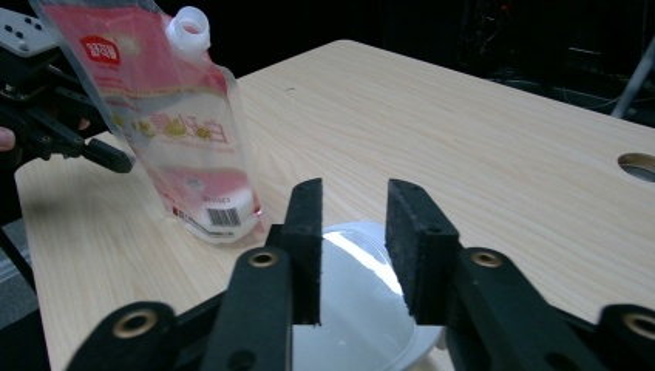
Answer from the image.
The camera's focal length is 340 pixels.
If you stretched a string from the pouch near (176, 130) straight to the surface at (210, 115), how long would it be in cm? Leave out the unit.

3.3

Calculate the distance from the surface at (302, 153) to the surface at (547, 110). (in cm) Leave out the unit.

32.3

How much distance separates the camera from the pouch near (176, 130) in cm? Leave out the unit.

23.9

I'm trying to tell which is farther from the camera, the surface at (547, 110) or the surface at (294, 53).

surface at (294, 53)

